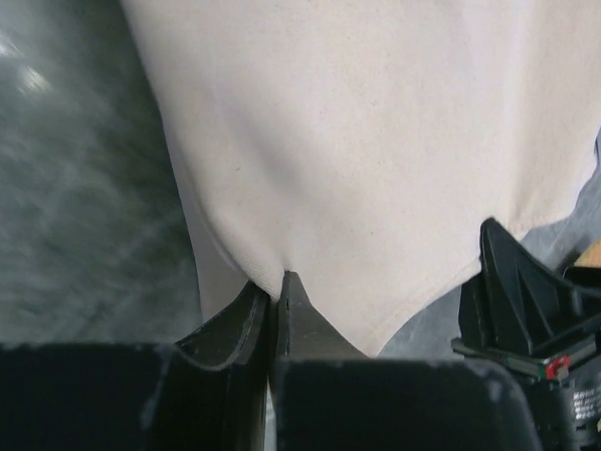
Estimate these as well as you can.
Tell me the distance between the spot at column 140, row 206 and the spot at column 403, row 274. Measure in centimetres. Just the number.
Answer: 13.6
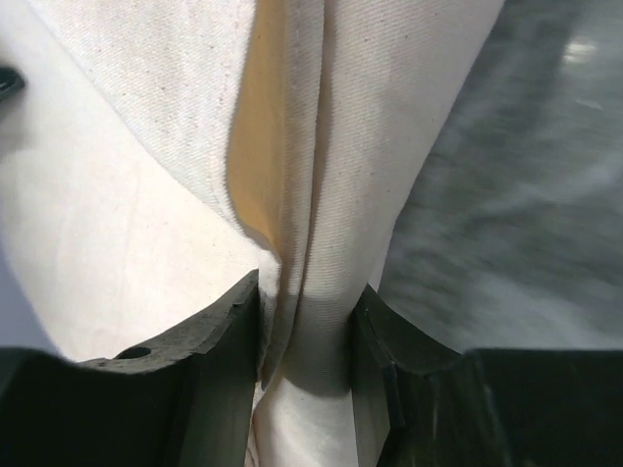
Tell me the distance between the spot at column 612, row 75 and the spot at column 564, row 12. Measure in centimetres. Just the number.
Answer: 2.3
